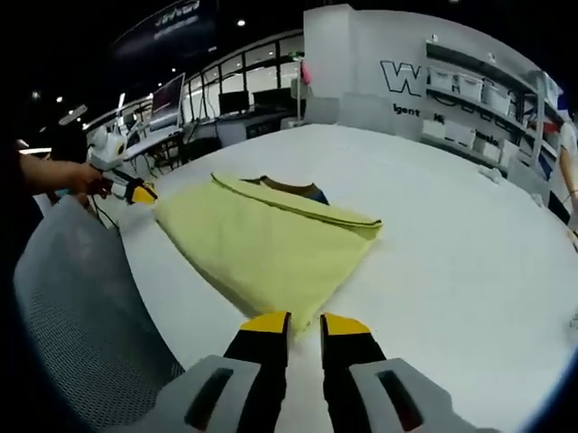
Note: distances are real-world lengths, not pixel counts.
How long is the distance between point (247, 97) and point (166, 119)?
2.693 metres

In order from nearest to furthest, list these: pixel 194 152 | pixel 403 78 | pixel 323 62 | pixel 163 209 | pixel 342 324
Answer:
pixel 342 324 < pixel 163 209 < pixel 403 78 < pixel 323 62 < pixel 194 152

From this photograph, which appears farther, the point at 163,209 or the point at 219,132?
the point at 219,132

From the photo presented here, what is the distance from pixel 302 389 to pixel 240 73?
5291 millimetres

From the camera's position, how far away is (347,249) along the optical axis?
221 millimetres

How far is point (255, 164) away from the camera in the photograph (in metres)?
0.495

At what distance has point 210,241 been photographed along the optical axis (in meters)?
0.247

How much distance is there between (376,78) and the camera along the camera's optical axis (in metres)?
1.866

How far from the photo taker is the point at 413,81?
160.9cm

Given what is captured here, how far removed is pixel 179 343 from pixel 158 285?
0.293 ft

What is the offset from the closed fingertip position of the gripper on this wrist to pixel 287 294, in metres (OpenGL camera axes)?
(-0.023, -0.011, -0.048)

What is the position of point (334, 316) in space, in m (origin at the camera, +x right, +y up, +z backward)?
(0.020, -0.051, -0.098)

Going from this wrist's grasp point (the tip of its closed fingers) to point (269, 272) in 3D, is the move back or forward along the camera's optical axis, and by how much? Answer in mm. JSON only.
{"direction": "forward", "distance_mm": 72}

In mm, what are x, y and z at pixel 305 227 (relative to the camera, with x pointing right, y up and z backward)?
(8, -3, -258)

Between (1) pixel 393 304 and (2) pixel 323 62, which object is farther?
(2) pixel 323 62

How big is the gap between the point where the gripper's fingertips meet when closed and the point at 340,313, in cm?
5.2

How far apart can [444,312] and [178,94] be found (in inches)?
36.66

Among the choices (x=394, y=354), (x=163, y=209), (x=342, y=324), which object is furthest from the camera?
(x=163, y=209)

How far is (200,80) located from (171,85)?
6042 millimetres

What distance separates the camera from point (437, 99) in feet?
5.080

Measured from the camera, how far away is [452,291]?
16.3 centimetres

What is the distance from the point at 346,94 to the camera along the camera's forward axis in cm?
130.2

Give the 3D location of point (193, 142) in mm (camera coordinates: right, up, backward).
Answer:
(-1581, 1254, -2344)

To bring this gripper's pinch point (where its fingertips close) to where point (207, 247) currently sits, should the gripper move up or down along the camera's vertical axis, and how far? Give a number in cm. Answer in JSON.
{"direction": "up", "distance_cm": 2.6}

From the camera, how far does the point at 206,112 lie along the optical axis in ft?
15.381

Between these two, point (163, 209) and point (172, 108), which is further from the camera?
point (172, 108)

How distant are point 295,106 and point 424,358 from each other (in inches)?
115.76
